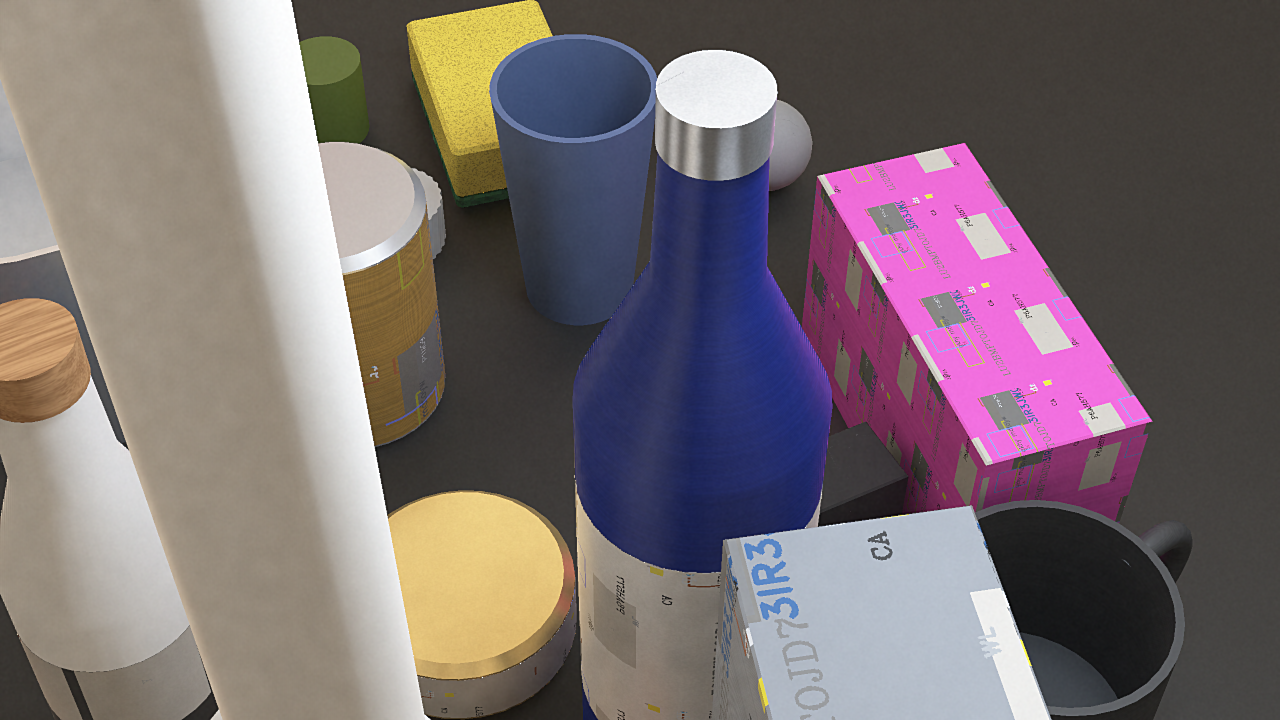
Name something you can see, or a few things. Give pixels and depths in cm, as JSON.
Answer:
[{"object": "cup", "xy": [575, 178], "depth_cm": 73.9}, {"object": "cylinder", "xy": [335, 89], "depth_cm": 86.3}]

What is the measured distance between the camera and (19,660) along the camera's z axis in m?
0.697

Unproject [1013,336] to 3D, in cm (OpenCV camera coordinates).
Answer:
(13.7, -0.9, 67.9)

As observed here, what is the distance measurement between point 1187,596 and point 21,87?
547 mm

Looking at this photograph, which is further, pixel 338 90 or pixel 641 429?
pixel 338 90

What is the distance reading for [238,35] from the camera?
28.7 centimetres

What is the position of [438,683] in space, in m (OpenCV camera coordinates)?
(-0.072, 0.115, 0.659)

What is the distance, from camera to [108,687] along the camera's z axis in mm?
566

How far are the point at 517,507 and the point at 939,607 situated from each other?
10.27 inches

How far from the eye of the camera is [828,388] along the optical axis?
1.769 feet

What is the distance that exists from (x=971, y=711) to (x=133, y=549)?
0.808 feet

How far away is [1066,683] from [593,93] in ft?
1.012

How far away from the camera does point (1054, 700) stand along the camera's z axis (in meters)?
0.683

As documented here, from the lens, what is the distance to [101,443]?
20.43 inches

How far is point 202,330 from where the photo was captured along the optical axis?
324mm

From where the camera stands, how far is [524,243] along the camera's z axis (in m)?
0.787

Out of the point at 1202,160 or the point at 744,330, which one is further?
the point at 1202,160

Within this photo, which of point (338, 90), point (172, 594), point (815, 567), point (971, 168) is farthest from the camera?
point (338, 90)
